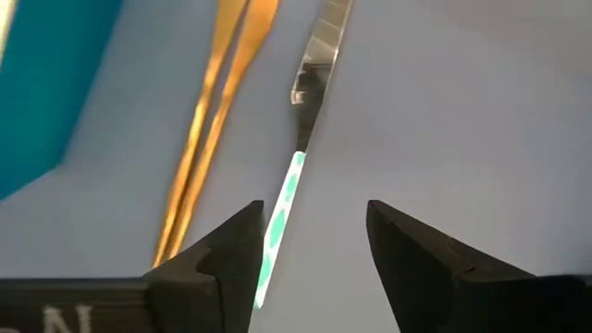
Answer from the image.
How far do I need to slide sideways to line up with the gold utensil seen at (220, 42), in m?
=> Left: 0.055 meters
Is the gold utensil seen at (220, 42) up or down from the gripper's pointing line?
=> Up
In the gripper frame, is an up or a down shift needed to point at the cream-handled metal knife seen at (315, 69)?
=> Up
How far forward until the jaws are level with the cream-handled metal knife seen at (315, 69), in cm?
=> About 9.6 centimeters
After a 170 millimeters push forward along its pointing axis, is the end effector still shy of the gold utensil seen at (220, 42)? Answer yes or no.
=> No
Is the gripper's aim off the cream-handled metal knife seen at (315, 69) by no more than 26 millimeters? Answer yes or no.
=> No
